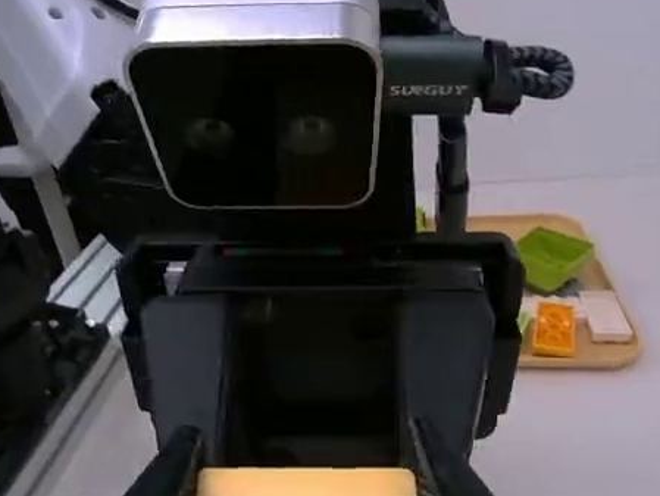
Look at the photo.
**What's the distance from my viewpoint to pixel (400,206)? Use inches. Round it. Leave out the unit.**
5

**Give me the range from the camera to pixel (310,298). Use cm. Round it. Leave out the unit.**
13

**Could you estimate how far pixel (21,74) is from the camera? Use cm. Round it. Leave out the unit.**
23

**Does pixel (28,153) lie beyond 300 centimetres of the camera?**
no

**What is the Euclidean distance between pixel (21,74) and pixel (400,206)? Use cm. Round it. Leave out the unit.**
18

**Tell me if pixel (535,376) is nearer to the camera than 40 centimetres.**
no

